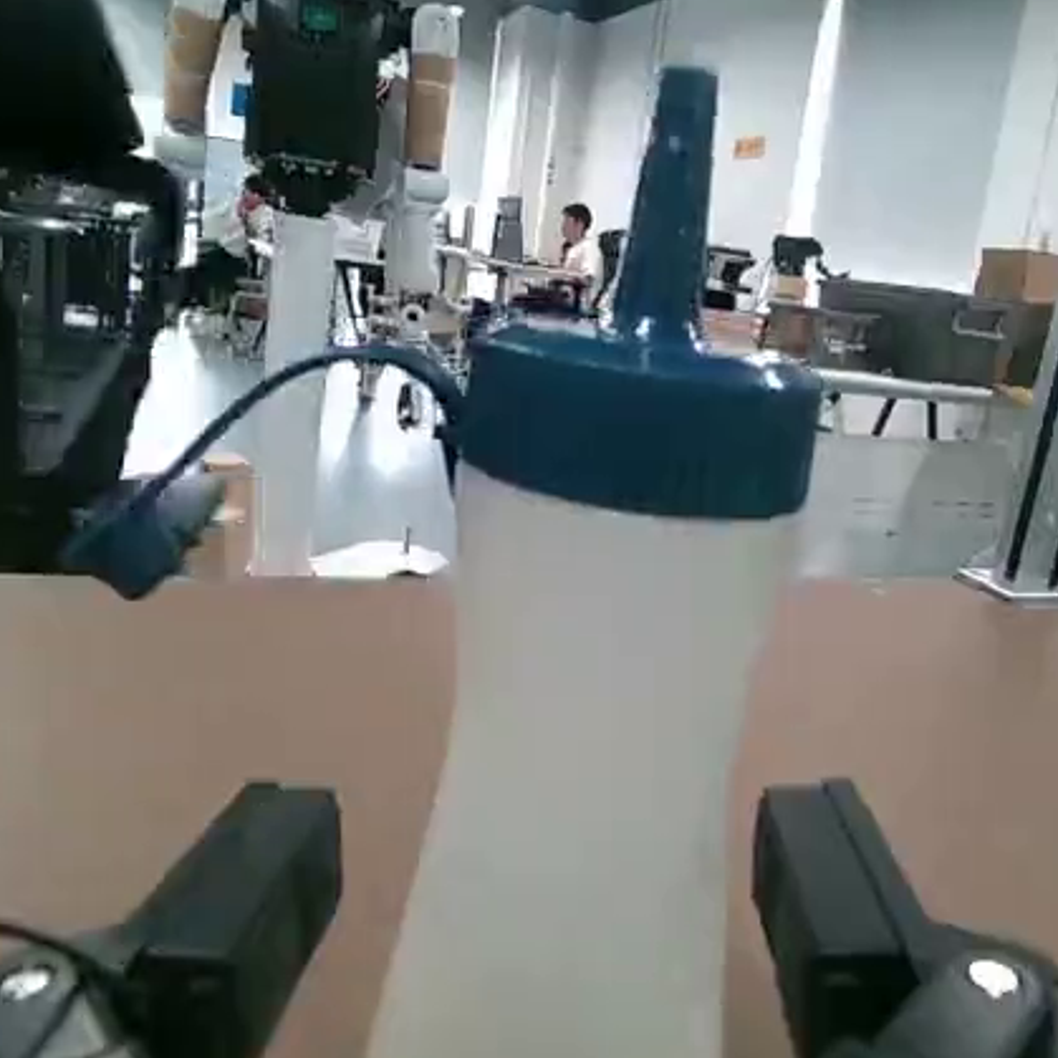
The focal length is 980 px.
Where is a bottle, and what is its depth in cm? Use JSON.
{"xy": [587, 635], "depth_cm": 12.4}
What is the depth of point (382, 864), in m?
0.267
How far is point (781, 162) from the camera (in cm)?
568.6
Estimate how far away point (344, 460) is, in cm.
386.9
